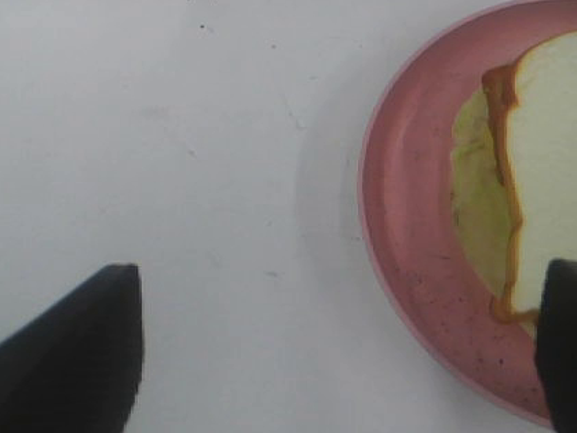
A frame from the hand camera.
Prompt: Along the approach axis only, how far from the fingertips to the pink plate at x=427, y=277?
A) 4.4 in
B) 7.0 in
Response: B)

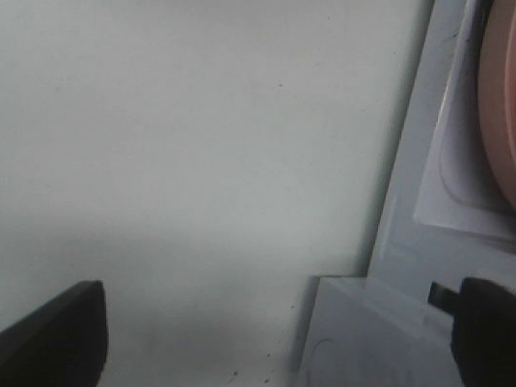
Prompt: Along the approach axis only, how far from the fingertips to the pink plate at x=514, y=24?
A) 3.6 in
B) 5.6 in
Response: B)

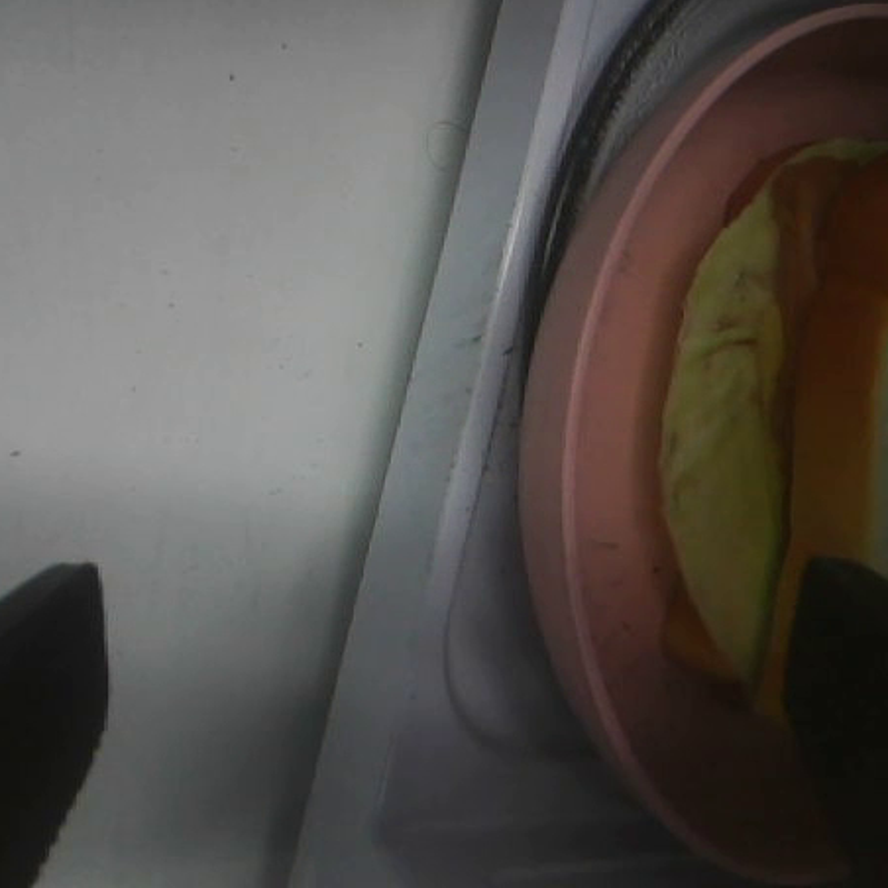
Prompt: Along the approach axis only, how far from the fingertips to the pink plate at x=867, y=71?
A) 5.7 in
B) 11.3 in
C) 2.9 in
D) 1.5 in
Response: A)

